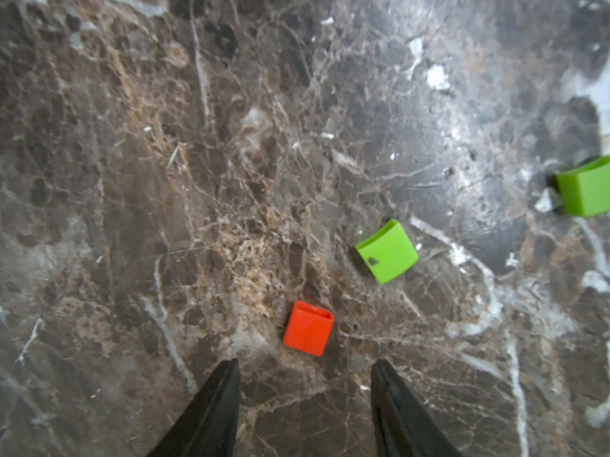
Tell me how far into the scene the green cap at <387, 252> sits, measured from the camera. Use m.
That's 0.097 meters.
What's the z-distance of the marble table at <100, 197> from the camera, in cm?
Approximately 10.4 centimeters.
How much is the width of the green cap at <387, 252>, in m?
0.018 meters, roughly.
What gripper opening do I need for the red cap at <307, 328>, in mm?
18 millimeters or so.
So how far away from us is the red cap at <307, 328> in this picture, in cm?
Close to 10.6 centimeters.
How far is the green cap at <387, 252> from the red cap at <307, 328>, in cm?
My estimate is 4.4 centimeters.
